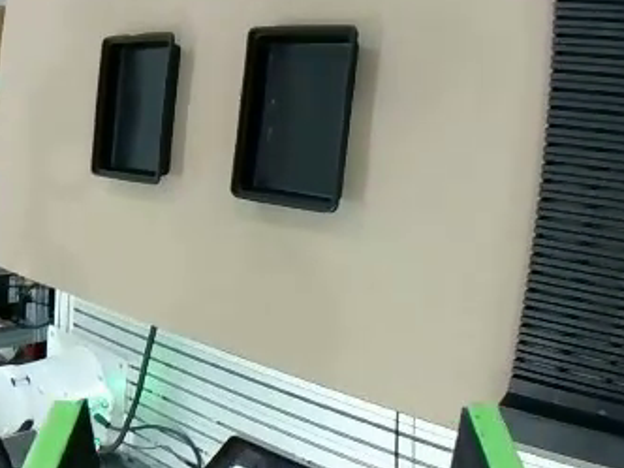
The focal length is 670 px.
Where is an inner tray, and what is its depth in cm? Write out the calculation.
Position in the image: (299, 70)
Edges: (285, 206), (304, 26)
Size in the image = √((304 − 285)² + (206 − 26)²) = 181 px
Physical size ≈ 19.0 cm
Depth = focal length × physical size ÷ size in the image = 670 × 19.0 ÷ 181 = 70.3 cm
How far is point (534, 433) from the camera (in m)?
0.53
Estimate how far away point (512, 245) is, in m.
0.58
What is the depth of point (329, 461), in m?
0.88
